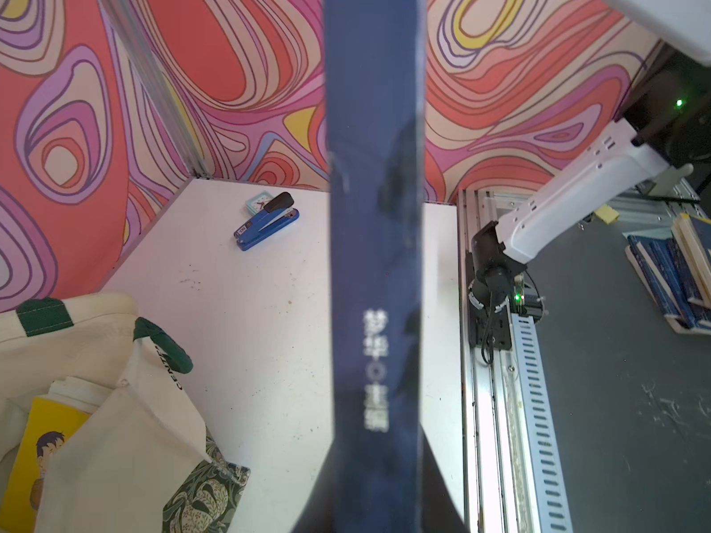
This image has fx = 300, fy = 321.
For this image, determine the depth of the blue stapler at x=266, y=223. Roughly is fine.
about 0.67 meters
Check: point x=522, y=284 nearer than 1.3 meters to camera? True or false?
true
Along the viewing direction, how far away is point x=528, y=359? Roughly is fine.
about 0.48 meters
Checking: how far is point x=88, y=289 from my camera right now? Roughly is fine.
about 0.64 meters
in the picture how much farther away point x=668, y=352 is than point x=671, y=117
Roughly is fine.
about 0.21 meters
